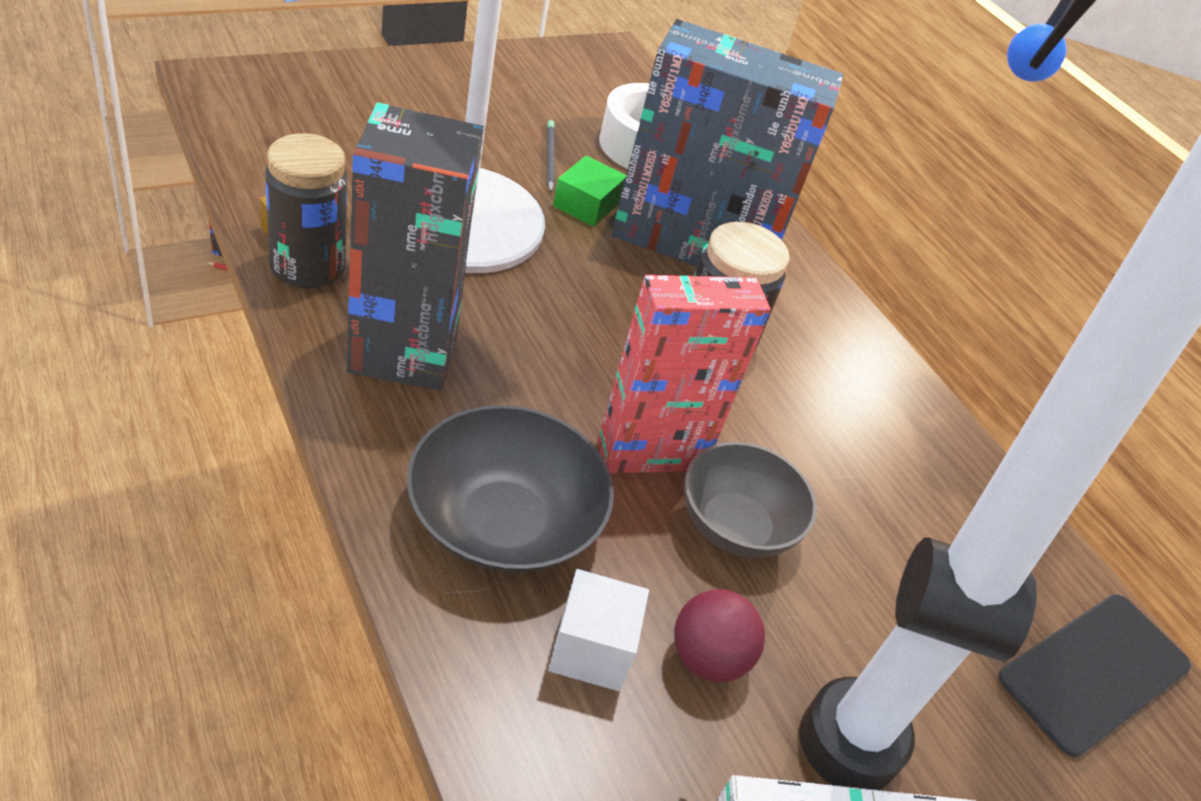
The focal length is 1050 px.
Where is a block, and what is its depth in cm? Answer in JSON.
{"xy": [589, 190], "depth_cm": 104.9}
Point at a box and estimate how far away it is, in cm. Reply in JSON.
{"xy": [409, 243], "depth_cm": 76.5}
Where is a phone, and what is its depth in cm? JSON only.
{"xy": [1093, 673], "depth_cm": 79.0}
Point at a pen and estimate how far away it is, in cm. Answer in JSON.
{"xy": [551, 155], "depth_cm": 112.7}
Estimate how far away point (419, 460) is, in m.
0.77
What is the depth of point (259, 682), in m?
1.48
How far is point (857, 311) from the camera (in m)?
1.05
